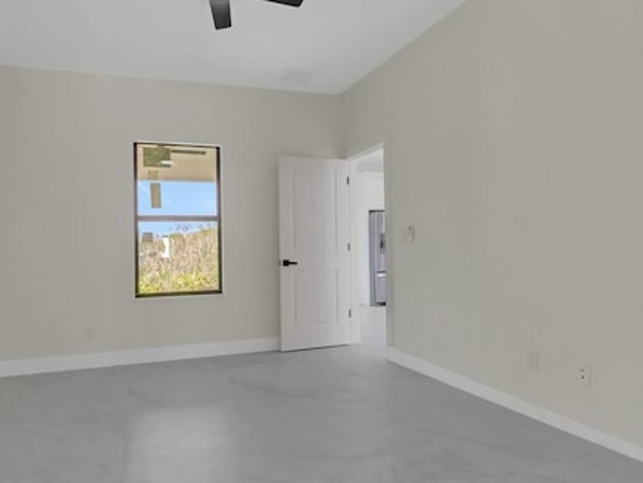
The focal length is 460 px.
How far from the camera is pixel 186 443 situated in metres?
2.46

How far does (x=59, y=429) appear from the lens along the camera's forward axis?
2.64m

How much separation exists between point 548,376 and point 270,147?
346 cm

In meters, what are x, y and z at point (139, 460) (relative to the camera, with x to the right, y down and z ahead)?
(-0.95, 1.14, 2.25)

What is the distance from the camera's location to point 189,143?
4730mm

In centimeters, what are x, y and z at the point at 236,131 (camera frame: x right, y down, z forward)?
(-92, -116, 492)

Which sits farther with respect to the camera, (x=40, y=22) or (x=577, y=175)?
(x=40, y=22)

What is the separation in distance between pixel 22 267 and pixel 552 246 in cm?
429

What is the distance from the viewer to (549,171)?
290 cm

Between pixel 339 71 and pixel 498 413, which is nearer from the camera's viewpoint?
pixel 498 413

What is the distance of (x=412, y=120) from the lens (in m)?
4.14

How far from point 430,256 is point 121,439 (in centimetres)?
269

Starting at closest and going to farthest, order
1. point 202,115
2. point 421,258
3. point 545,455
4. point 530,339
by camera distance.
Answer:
point 545,455
point 530,339
point 421,258
point 202,115

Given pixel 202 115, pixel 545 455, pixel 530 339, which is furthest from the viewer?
pixel 202 115

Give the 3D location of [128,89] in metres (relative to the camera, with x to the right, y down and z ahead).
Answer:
(-1.92, -1.51, 4.51)

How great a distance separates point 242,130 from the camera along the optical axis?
4952 millimetres

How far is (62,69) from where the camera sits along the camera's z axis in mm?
4232

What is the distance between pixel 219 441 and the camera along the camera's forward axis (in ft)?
8.22

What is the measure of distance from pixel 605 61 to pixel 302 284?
325 centimetres

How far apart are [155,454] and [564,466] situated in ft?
6.76

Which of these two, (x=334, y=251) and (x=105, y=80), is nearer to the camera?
(x=105, y=80)

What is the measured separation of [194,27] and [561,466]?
377 cm

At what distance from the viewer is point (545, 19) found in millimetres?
2946
